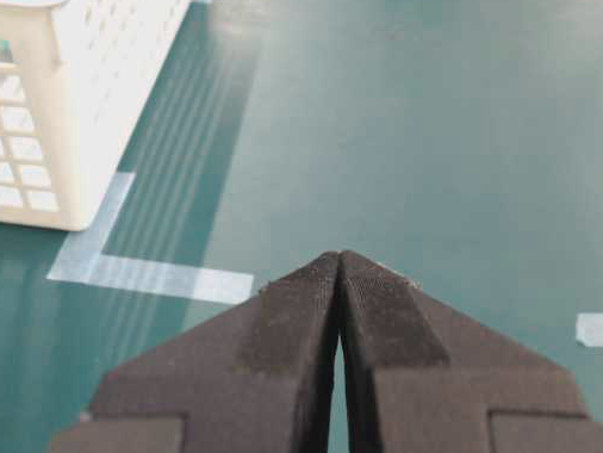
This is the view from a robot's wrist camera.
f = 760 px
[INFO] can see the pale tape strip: Y
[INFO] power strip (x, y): Not visible
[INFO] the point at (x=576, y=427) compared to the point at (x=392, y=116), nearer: The point at (x=576, y=427)
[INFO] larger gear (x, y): Not found
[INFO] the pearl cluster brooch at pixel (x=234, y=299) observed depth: Not in view
